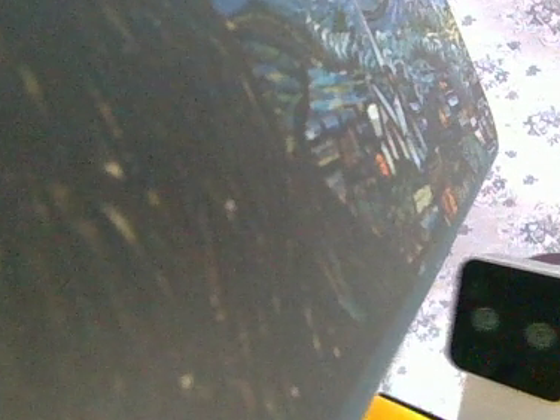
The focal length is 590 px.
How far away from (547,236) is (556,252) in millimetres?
19

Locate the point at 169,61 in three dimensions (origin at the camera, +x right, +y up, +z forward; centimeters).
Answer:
(-1.0, 1.4, 5.2)

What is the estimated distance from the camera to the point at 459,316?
218mm

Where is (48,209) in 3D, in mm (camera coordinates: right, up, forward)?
(-17, 0, 41)

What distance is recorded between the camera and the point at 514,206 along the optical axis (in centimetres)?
66.3

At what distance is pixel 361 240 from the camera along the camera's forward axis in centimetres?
7.3

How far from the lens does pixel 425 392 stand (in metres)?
0.721

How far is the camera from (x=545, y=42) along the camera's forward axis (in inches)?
24.80

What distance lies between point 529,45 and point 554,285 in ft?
1.667

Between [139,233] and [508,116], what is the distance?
66.7 centimetres

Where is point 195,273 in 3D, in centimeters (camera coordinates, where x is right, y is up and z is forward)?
(-0.7, -0.5, 5.0)

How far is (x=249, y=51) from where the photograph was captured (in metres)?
0.062

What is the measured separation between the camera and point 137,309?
0.046 metres

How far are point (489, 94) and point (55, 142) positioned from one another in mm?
673

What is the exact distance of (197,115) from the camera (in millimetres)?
54

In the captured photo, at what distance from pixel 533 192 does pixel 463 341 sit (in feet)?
1.599

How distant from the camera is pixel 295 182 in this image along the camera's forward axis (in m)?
0.064
